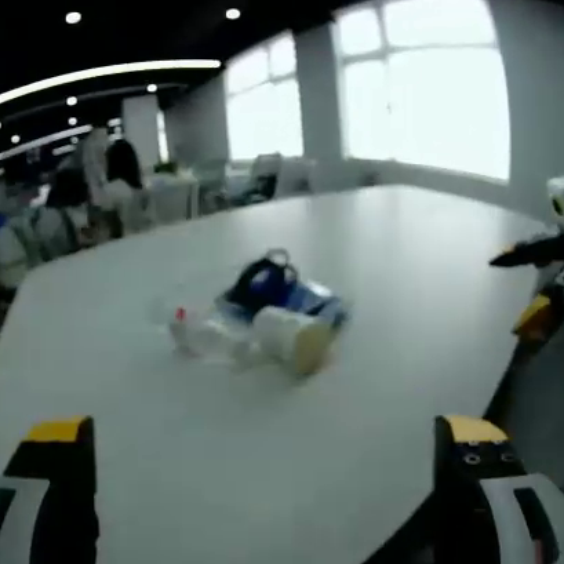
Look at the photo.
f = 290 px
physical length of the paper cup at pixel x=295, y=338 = 0.10 m
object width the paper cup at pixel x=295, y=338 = 0.06 m
